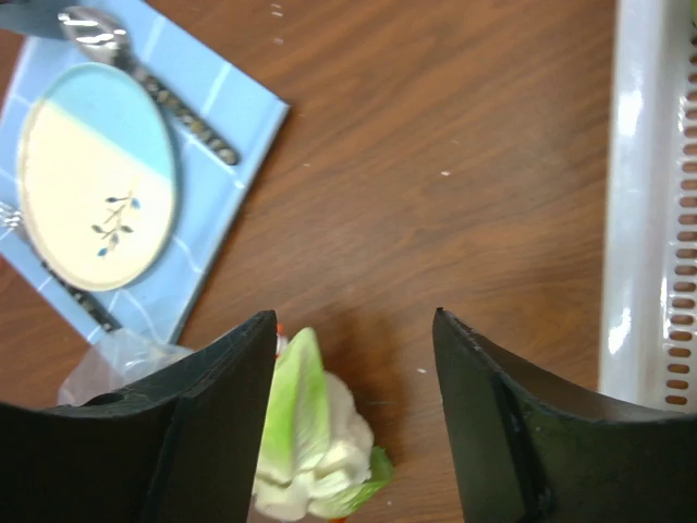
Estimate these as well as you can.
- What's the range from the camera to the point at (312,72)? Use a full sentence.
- From the viewpoint of this photo, the point at (312,72) is 12.5 inches away.
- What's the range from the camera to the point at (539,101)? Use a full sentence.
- From the viewpoint of this photo, the point at (539,101) is 10.3 inches away.
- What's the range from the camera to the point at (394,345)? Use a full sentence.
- From the viewpoint of this photo, the point at (394,345) is 12.3 inches away.
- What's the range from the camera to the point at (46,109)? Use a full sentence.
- From the viewpoint of this photo, the point at (46,109) is 16.3 inches away.
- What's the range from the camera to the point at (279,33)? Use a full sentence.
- From the viewpoint of this photo, the point at (279,33) is 12.7 inches away.
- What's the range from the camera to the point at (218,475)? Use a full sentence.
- From the viewpoint of this photo, the point at (218,475) is 3.4 inches away.
